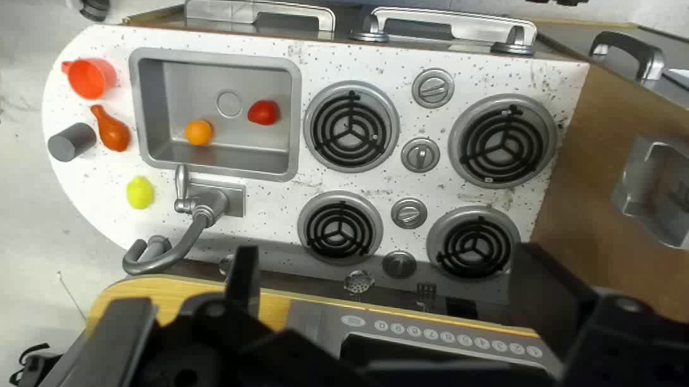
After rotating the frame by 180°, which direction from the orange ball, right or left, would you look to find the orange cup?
right

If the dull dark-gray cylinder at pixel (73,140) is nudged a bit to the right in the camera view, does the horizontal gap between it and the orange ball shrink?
yes

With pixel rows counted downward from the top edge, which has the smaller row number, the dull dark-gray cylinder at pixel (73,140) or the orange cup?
the orange cup

